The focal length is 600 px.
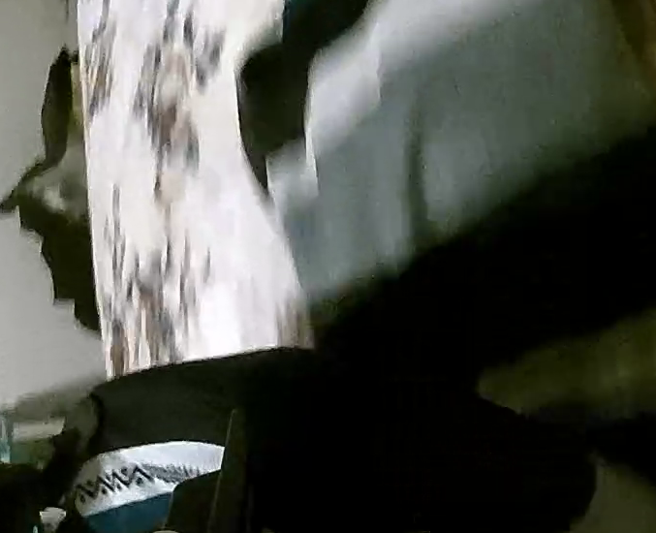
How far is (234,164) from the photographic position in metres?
0.409

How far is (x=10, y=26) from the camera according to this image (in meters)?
1.745

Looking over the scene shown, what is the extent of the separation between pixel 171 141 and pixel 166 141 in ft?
0.047

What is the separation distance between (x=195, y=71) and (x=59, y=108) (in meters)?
1.229

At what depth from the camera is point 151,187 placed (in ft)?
1.913

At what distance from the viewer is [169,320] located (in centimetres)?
55.4

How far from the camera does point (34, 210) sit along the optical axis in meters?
1.577

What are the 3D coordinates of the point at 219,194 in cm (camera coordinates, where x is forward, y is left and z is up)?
(43.5, 8.0, 5.3)

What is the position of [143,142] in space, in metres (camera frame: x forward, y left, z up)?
(0.594, 0.191, 0.129)

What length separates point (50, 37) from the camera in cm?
182.3

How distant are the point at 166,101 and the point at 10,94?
1549 mm

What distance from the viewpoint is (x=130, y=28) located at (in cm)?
63.7

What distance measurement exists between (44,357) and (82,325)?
166 mm

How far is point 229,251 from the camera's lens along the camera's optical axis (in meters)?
0.426

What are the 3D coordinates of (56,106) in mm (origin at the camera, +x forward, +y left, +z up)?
(1495, 746, 448)

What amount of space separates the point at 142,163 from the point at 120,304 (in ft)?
0.665

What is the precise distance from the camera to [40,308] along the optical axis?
167.9cm

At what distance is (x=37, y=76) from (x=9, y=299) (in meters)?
0.765
